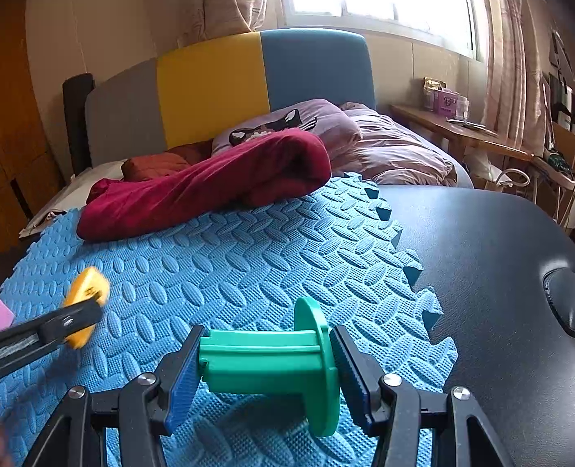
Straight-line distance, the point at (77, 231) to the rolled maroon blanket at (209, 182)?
Looks like 18.0 cm.
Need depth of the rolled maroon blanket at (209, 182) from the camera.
The camera is 23.8 cm from the rolled maroon blanket at (209, 182).
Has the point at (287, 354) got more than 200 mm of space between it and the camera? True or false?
False.
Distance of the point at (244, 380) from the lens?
The camera is 9.2 cm from the point at (244, 380).
